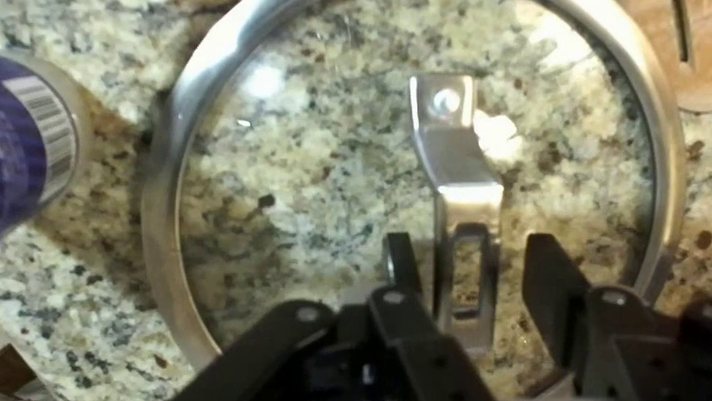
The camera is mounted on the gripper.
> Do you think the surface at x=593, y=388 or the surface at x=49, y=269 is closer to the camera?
The surface at x=593, y=388.
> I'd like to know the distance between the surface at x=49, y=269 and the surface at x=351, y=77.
Looks like 0.108m.
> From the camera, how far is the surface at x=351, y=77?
I'd say 0.175m.
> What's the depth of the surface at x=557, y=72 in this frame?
That's 0.181m.
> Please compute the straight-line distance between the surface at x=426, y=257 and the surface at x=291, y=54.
Best guess: 0.075m.
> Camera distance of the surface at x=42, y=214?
0.176m from the camera.
